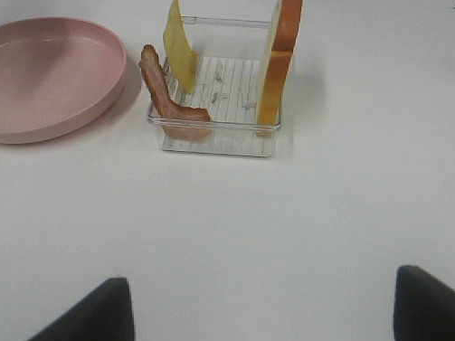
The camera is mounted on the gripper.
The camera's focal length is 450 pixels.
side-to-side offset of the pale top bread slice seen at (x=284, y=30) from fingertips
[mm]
Should be 32 mm right.
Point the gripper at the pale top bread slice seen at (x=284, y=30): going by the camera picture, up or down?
Up, toward the pale top bread slice seen at (x=284, y=30).
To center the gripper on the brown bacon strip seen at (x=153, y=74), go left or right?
left
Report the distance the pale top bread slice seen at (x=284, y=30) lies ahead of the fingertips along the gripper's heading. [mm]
It's 330 mm.
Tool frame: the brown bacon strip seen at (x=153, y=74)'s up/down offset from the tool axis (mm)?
Nudge it 15 mm up.
